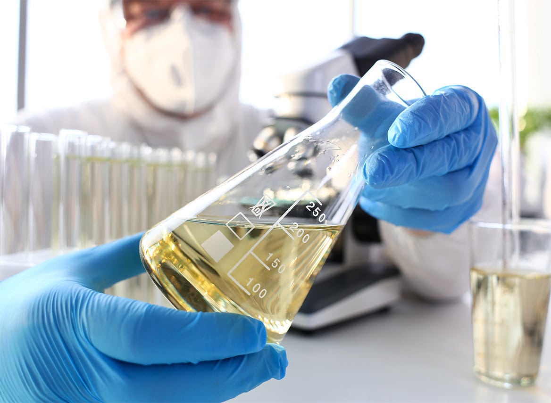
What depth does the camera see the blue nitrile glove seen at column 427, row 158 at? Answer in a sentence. The blue nitrile glove seen at column 427, row 158 appears at a camera distance of 0.388 meters.
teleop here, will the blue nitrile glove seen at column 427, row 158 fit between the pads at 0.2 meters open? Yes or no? yes
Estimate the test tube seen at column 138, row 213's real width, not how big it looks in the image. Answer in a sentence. From the image, the width of the test tube seen at column 138, row 213 is estimated at 0.014 meters.
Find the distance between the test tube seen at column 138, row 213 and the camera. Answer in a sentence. The image puts the test tube seen at column 138, row 213 at a depth of 0.545 meters.
